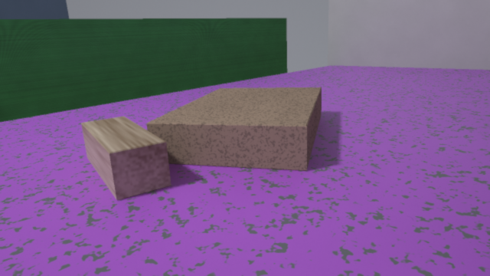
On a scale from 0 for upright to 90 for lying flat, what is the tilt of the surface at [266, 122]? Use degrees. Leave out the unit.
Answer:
88
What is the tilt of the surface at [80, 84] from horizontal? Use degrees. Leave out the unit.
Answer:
90
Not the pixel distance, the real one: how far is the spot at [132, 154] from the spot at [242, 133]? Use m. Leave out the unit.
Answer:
0.084
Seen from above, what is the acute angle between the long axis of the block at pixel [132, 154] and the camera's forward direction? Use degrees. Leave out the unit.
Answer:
32
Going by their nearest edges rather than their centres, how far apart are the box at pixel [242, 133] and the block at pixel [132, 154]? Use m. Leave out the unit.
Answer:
0.005
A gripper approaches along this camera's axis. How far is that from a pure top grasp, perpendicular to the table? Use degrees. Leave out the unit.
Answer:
74
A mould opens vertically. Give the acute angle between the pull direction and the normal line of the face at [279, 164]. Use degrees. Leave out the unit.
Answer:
90
